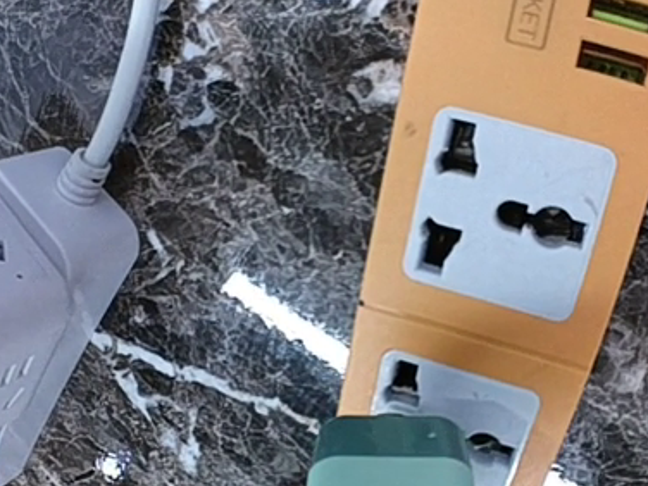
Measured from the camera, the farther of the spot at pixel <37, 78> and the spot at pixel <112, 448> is the spot at pixel <112, 448>.
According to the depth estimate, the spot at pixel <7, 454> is 20.2 centimeters from the camera.
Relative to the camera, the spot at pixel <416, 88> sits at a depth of 10.5 centimeters.
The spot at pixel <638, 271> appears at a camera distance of 12.5 centimeters.
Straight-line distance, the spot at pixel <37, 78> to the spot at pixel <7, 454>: 14.1 centimeters.
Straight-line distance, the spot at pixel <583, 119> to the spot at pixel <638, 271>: 5.0 centimeters.
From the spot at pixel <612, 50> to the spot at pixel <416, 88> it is 3.6 centimeters.
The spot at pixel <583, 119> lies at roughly 9.5 centimeters from the camera.
